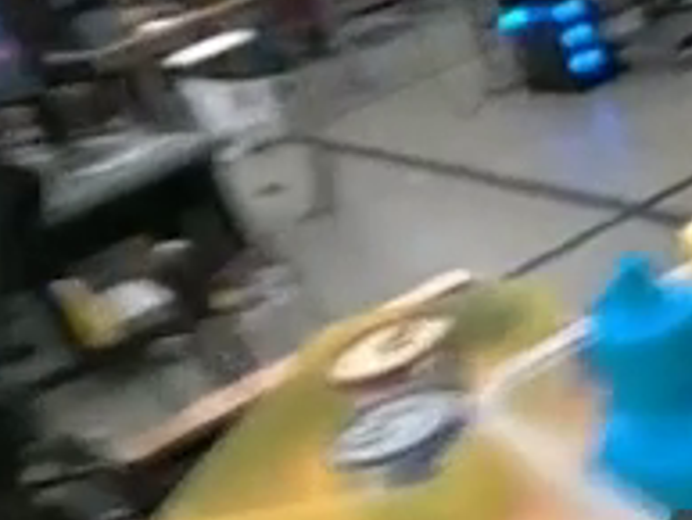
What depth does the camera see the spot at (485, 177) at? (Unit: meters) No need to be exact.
4.6m
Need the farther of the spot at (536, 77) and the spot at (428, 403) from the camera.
the spot at (536, 77)
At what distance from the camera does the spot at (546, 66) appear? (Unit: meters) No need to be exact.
5.5m
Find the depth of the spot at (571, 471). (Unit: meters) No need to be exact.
0.4m
